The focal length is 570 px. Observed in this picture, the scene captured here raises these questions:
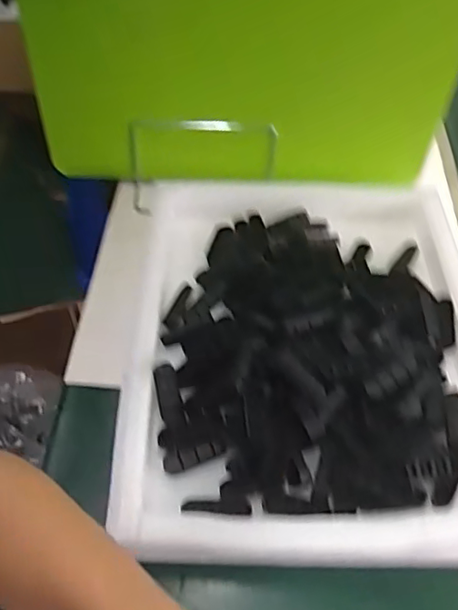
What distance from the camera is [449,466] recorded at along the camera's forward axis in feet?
1.325

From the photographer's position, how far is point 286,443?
40.1 centimetres

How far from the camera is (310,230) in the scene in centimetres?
56.6

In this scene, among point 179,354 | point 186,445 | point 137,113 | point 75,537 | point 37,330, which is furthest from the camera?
point 37,330

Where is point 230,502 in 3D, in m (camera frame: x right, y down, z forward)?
(0.001, 0.137, 0.388)

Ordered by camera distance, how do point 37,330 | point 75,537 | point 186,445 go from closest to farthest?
point 75,537 < point 186,445 < point 37,330

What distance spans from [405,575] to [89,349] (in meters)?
0.302

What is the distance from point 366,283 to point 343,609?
0.265 metres

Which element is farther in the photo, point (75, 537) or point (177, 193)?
point (177, 193)

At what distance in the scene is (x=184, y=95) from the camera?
1.752 ft

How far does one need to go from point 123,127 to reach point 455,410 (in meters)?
0.410

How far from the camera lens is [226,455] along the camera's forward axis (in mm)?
405

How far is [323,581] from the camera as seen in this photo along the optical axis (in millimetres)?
388

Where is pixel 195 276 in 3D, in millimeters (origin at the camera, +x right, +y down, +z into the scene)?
(-30, -26, 521)

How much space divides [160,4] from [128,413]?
28.5 centimetres

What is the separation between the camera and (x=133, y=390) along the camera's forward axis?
43.2 cm

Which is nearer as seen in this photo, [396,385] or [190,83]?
[396,385]

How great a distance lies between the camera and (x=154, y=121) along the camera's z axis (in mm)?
575

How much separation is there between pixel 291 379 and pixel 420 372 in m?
0.100

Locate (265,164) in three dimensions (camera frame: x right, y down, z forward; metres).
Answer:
(0.040, -0.150, 0.620)

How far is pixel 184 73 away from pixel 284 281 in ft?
0.646

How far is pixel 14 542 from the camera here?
12.44 inches
